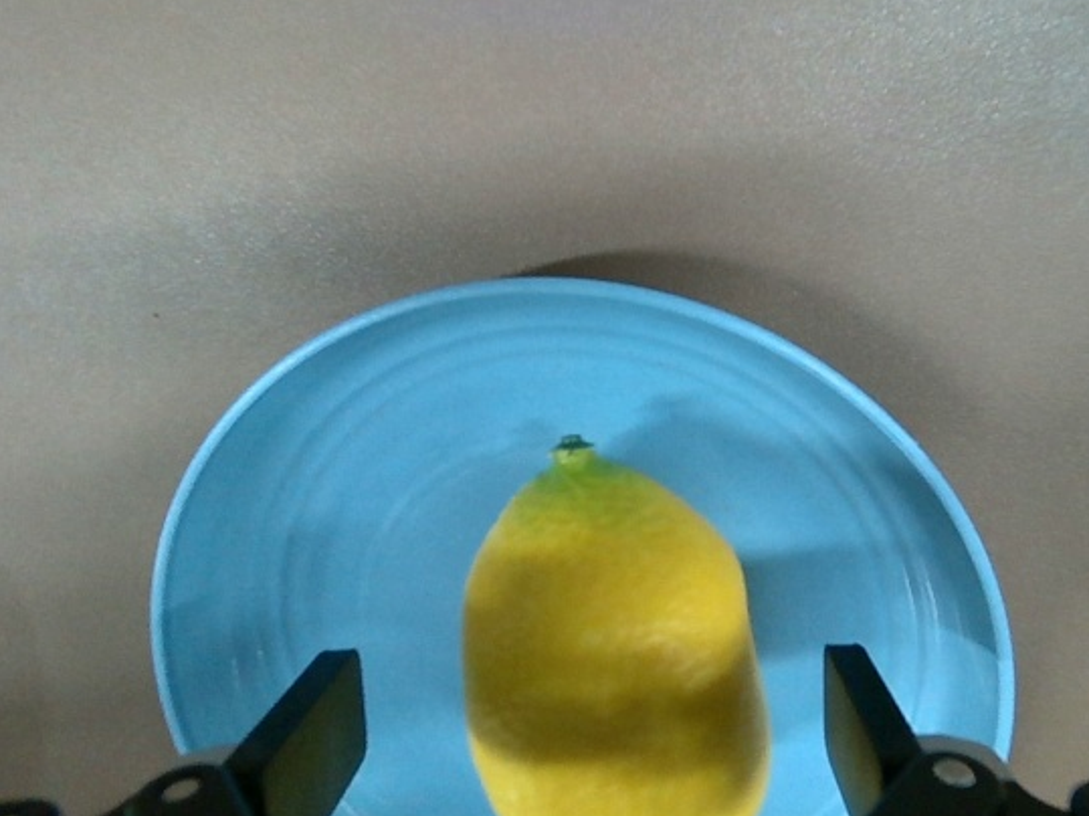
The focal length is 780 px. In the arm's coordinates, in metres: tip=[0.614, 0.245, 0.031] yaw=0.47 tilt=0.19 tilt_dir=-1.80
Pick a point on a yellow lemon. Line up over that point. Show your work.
Yellow lemon: at (613, 663)
Where the gripper would land: (595, 657)
Error right in the image: about 0.008 m
Error up in the image: about 0.017 m
Image right, in the arm's axes = (cos(yaw), sin(yaw)) = (cos(0.47), sin(0.47)) = (0.892, 0.453)
Image up, in the arm's axes = (-sin(yaw), cos(yaw)) = (-0.453, 0.892)
Move = error right * image right + error up * image up = 0.008 * (0.892, 0.453) + 0.017 * (-0.453, 0.892) = (-0.001, 0.019) m
Target = tip + move = (0.614, 0.245) + (-0.001, 0.019) = (0.613, 0.264) m
Length of the move = sqrt((-0.001)^2 + 0.019^2) = 0.019 m
Lined up before moving (within 0.02 m)? 0.019 < 0.02, so yes
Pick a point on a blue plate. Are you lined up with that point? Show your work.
Blue plate: at (320, 489)
Where the gripper would land: (595, 657)
Error right in the image: about -0.070 m
Error up in the image: about 0.025 m
Image right, in the arm's axes = (cos(yaw), sin(yaw)) = (cos(0.47), sin(0.47)) = (0.892, 0.453)
Image up, in the arm's axes = (-sin(yaw), cos(yaw)) = (-0.453, 0.892)
Move = error right * image right + error up * image up = -0.070 * (0.892, 0.453) + 0.025 * (-0.453, 0.892) = (-0.074, -0.009) m
Target = tip + move = (0.614, 0.245) + (-0.074, -0.009) = (0.540, 0.236) m
Length of the move = sqrt((-0.074)^2 + (-0.009)^2) = 0.075 m
Lined up (within 0.02 m)? 0.075 >= 0.02, so no
